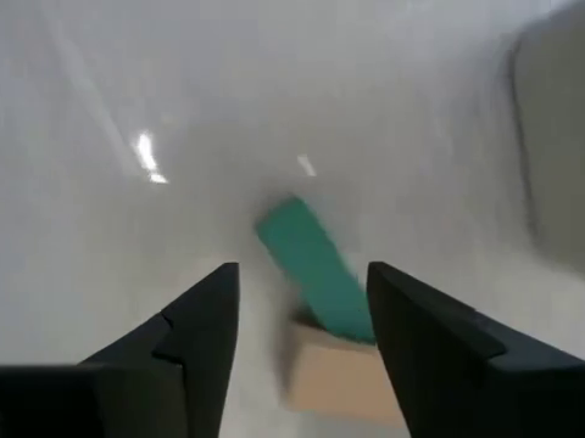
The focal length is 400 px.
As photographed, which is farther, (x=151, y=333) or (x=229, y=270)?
(x=229, y=270)

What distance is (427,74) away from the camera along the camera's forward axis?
0.592ft

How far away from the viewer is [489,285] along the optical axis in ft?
0.648

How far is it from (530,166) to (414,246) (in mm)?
60

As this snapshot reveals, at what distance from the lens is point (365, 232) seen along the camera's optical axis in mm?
186

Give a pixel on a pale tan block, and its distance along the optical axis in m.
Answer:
(341, 372), 0.166 m

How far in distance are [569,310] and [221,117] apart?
0.197 m

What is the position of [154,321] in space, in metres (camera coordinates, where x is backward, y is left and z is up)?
(-0.070, 0.025, -0.018)

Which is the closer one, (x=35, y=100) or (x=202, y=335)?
(x=202, y=335)

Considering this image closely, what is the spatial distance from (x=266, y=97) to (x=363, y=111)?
0.144ft

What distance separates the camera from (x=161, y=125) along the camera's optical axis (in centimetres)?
16.7

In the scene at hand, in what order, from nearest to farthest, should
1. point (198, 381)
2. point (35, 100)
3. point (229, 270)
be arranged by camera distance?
1. point (198, 381)
2. point (229, 270)
3. point (35, 100)

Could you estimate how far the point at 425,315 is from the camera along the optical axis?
78 millimetres

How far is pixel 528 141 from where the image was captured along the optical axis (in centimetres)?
17.5

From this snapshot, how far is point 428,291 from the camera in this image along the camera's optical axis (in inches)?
3.50

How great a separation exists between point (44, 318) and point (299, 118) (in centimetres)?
14.3

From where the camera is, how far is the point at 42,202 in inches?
6.47

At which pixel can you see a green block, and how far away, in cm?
(313, 282), 16.7 cm

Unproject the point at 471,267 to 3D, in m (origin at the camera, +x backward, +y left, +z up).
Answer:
(-0.195, -0.086, -0.023)
